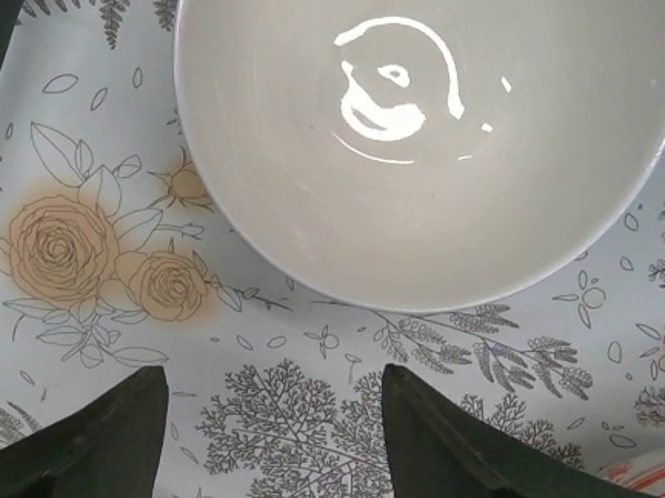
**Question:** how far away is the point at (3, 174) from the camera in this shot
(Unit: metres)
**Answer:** Roughly 0.204 metres.

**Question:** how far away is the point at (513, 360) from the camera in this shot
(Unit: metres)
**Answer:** Roughly 0.231 metres.

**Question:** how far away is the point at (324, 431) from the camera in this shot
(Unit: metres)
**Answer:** Roughly 0.233 metres.

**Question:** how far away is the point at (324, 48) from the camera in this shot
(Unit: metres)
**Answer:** Roughly 0.203 metres.

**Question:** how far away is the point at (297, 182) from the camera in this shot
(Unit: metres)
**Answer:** Roughly 0.176 metres.

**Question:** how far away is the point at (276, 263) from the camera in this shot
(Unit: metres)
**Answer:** Roughly 0.149 metres.

